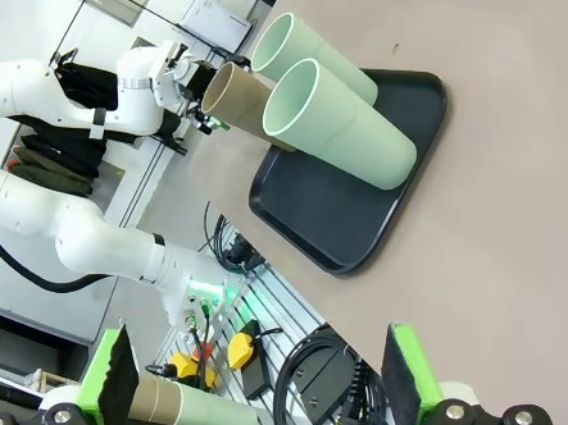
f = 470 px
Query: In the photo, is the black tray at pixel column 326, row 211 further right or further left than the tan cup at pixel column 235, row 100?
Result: right
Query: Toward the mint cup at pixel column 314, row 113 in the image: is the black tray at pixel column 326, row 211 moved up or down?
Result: up
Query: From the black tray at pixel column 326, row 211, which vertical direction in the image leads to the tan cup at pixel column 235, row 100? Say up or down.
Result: up
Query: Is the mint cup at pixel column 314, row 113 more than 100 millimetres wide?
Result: No.
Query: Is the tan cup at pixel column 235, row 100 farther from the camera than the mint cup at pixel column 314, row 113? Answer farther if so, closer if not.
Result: farther
